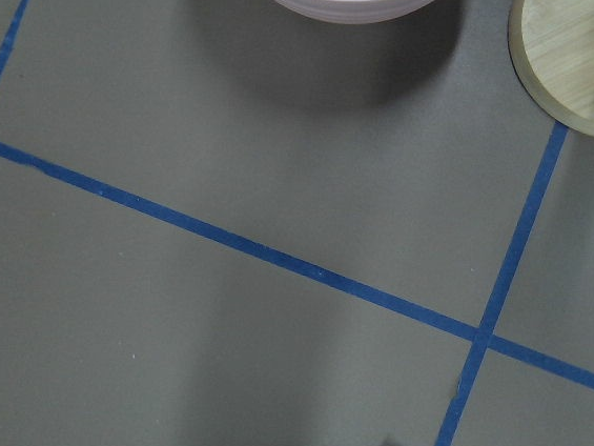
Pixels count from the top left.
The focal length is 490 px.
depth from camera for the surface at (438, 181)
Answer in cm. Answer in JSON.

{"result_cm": 33.6}

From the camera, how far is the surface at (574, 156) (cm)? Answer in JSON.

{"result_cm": 33.0}

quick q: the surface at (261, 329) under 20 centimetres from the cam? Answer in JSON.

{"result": false}

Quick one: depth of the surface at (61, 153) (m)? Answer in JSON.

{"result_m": 0.359}

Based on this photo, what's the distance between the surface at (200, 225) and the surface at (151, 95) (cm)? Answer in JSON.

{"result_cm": 10.2}

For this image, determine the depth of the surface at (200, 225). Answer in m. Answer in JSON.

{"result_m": 0.348}

